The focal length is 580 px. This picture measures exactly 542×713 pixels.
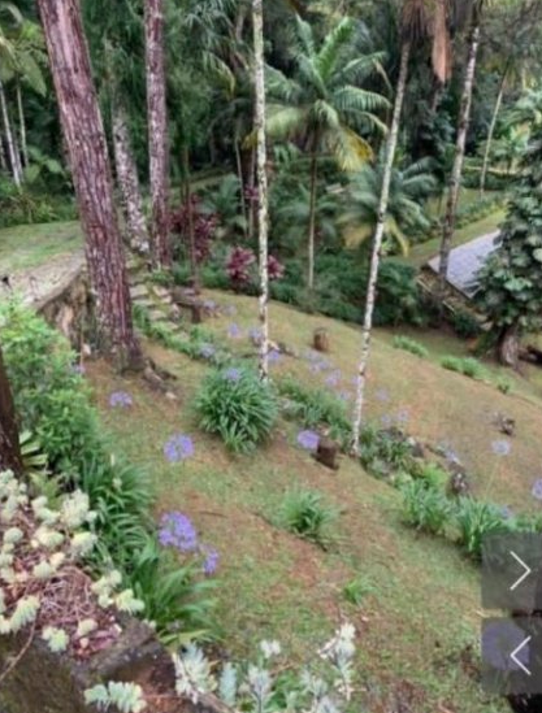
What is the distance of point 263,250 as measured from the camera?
21.8ft

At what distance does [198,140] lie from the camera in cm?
1174

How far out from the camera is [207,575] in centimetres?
414

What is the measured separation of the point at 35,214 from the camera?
12.5 metres

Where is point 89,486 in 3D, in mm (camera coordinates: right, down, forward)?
(-1245, 889, 3972)

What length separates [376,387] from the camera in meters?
10.2

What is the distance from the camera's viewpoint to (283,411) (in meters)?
7.94

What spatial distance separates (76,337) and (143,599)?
13.2ft

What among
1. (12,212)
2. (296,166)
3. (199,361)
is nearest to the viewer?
(199,361)

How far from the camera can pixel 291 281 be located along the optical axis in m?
15.2

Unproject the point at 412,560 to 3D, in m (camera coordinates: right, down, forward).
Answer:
(1.26, 1.82, 5.22)

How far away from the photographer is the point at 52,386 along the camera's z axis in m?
4.03

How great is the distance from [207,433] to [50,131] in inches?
540

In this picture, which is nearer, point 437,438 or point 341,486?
point 341,486

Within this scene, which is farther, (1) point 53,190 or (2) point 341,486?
(1) point 53,190

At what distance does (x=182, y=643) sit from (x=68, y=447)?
1589 mm

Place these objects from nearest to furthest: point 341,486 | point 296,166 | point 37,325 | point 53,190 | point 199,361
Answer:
1. point 37,325
2. point 341,486
3. point 199,361
4. point 53,190
5. point 296,166

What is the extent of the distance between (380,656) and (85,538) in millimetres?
2416

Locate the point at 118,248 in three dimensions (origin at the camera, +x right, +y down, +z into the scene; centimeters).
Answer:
(-158, -112, 603)

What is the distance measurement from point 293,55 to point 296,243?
483cm

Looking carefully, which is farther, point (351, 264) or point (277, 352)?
point (351, 264)

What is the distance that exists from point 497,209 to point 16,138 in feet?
59.8

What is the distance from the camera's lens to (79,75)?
5.29 meters
